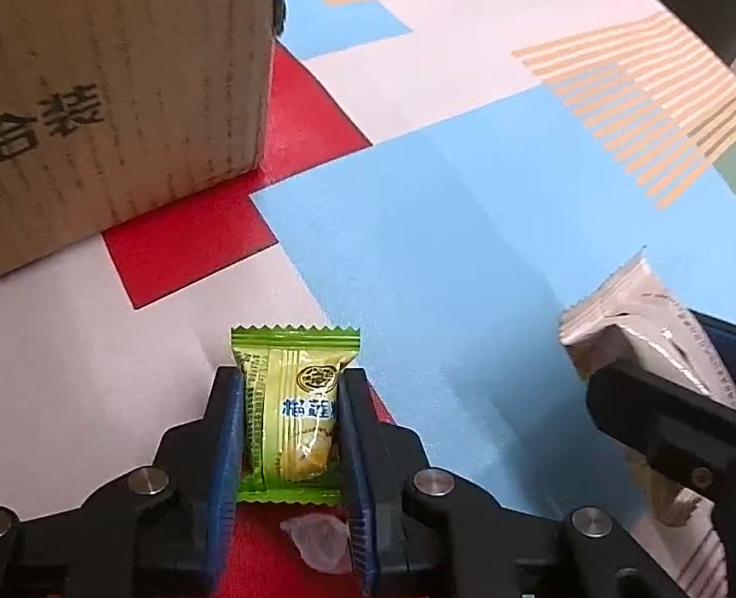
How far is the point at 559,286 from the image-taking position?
170mm

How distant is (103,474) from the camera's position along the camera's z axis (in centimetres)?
11.6

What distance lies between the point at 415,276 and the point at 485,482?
0.212ft

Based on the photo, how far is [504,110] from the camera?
0.668 feet

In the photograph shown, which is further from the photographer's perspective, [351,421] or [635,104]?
[635,104]

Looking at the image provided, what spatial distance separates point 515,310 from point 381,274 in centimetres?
4.5

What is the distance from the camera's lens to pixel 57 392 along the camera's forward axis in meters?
0.121

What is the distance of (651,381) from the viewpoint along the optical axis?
10.4 centimetres

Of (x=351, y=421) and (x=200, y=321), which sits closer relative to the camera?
(x=351, y=421)

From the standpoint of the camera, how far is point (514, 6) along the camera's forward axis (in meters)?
0.247

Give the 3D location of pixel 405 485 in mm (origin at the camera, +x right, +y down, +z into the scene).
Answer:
(7, 31, 85)

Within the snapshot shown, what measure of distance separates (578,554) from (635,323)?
0.217ft

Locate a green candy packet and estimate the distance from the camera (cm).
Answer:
(296, 404), 11.9 cm

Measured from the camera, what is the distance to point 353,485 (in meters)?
0.090

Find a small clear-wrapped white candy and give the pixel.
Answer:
(320, 540)

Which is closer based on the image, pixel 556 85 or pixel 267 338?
pixel 267 338

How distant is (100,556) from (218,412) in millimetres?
43

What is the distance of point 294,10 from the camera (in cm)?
20.6

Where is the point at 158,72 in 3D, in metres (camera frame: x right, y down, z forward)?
(-0.045, -0.049, 0.100)
